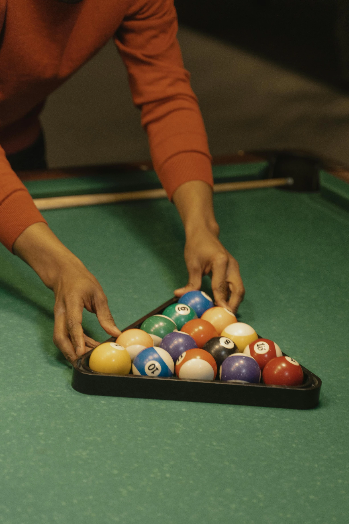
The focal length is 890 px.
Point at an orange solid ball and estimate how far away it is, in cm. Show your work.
Pixel: (200, 331)
Endpoints: (184, 325), (217, 336)
Size in the image = √((217 - 184)² + (336 - 325)²) = 35 px
Real size ≈ 5.6 cm
Distance = focal length · real size / size in the image = 890 · 5.6 / 35 = 142.4 cm
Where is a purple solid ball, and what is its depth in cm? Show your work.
Pixel: (240, 369)
Endpoints: (220, 366), (260, 371)
Size in the image = √((260 - 220)² + (371 - 366)²) = 40 px
Real size ≈ 5.9 cm
Distance = focal length · real size / size in the image = 890 · 5.9 / 40 = 131.3 cm
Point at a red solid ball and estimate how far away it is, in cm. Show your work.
Pixel: (283, 372)
Endpoints: (262, 371), (302, 373)
Size in the image = √((302 - 262)² + (373 - 371)²) = 40 px
Real size ≈ 5.8 cm
Distance = focal length · real size / size in the image = 890 · 5.8 / 40 = 129.1 cm
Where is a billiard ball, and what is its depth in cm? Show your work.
Pixel: (110, 359)
Endpoints: (90, 356), (130, 362)
Size in the image = √((130 - 90)² + (362 - 356)²) = 40 px
Real size ≈ 6.0 cm
Distance = focal length · real size / size in the image = 890 · 6.0 / 40 = 133.5 cm
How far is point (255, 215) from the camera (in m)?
2.001
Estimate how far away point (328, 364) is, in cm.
137.5
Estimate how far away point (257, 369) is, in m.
1.308
